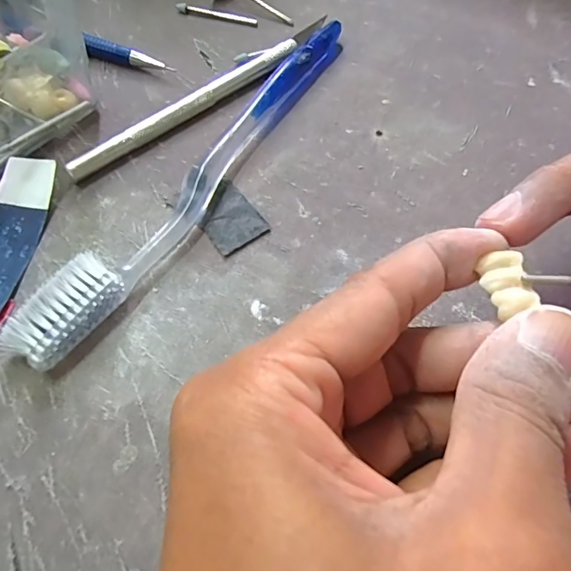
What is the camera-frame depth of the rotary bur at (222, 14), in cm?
23.3
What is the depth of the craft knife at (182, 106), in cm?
19.7
